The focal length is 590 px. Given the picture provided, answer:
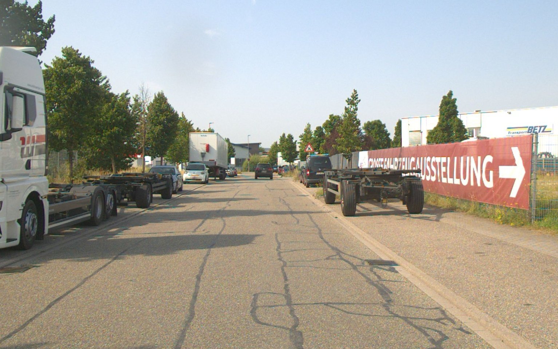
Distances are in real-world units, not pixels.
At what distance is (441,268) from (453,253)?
1312mm

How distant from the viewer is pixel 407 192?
1773 cm

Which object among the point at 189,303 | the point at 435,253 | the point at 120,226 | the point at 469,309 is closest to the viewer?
the point at 469,309

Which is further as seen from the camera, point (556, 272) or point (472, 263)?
point (472, 263)

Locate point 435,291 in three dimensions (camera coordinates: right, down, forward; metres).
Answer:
(2.00, 1.42, 7.50)

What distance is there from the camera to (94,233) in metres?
14.8

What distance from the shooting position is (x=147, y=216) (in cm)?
1918

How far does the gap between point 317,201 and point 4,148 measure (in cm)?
1566

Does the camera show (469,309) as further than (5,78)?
No

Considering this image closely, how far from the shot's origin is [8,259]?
1051 cm

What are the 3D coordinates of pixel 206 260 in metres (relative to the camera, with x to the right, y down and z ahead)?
(-1.20, 1.36, 9.82)

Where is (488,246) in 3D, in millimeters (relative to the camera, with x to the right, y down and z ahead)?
(3788, 1236, 10601)

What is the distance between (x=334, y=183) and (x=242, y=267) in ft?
45.0

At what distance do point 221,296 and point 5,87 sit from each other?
5.94m

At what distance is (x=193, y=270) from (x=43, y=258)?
3717 millimetres

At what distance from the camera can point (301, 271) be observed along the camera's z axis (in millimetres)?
8825

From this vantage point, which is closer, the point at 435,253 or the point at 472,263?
the point at 472,263

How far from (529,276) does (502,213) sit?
291 inches

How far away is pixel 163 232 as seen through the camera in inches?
568

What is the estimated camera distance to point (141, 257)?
10.6 meters

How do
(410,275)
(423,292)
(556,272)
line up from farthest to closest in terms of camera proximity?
(410,275), (556,272), (423,292)

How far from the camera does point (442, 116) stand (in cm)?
6818

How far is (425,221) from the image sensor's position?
15007 millimetres
